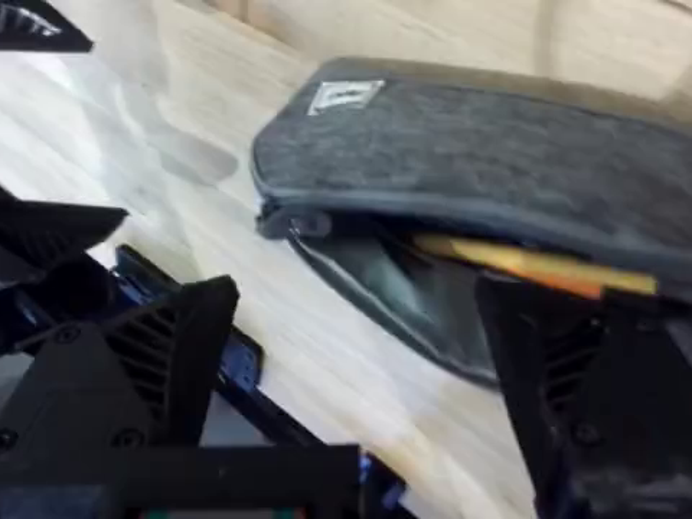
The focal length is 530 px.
The distance between the camera and the point at x=2, y=385 comes out to 40.4cm.
In this image, the depth of the point at x=646, y=237 is roughly 15.8cm.
From the viewpoint of this photo, the point at x=97, y=361 is 13.1cm away.
The distance from the camera to the point at x=682, y=159 is 18.6cm.
Checking the point at x=291, y=466 against the point at x=381, y=64, the farther from the camera turns out to be the point at x=381, y=64.
The camera sees the point at x=16, y=372 at a depth of 41.8cm.
The distance separating the point at x=2, y=385 and the point at x=682, y=159 is roughly 45.8cm.
The real-world distance between the point at x=97, y=361 and the point at x=16, y=372 is approximately 35.4cm.
